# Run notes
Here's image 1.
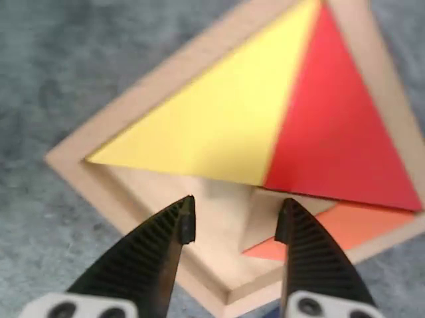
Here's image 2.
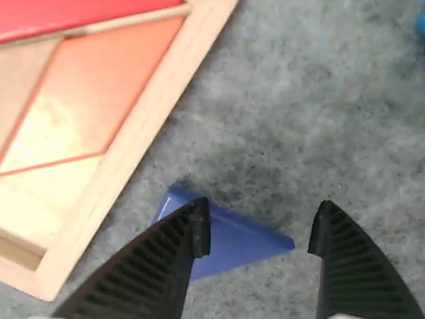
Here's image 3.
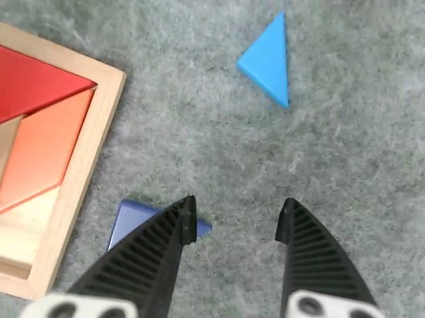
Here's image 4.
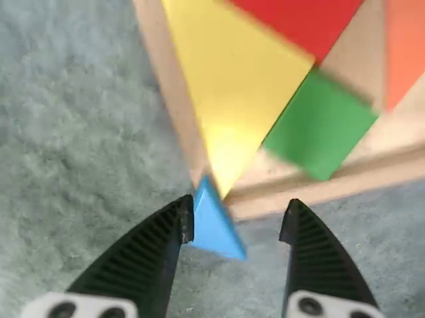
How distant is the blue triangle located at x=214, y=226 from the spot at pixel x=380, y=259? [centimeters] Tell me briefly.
~10.1 cm
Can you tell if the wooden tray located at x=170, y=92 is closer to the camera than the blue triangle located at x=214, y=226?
Yes.
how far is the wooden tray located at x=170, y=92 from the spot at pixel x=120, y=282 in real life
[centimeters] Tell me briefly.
My estimate is 7.4 cm.
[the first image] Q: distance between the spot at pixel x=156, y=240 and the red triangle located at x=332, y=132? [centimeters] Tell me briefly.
About 7.3 cm.
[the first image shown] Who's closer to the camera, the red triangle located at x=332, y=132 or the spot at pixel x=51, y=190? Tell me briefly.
The closer one is the red triangle located at x=332, y=132.
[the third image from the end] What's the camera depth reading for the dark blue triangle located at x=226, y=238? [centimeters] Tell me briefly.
Close to 12.8 cm.
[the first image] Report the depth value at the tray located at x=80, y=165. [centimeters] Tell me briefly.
Close to 11.7 cm.
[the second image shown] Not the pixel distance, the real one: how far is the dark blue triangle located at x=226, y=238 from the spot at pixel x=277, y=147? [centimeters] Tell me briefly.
Estimated: 3.6 cm.
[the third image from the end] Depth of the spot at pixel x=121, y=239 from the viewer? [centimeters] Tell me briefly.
Around 13.7 cm.
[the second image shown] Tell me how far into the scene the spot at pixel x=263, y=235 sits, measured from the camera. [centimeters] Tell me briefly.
Roughly 12.8 cm from the viewpoint.
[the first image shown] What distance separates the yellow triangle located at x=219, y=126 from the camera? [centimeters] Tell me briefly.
Estimated at 11.0 cm.
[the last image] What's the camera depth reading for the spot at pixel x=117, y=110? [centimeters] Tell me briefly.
The depth is 13.3 cm.
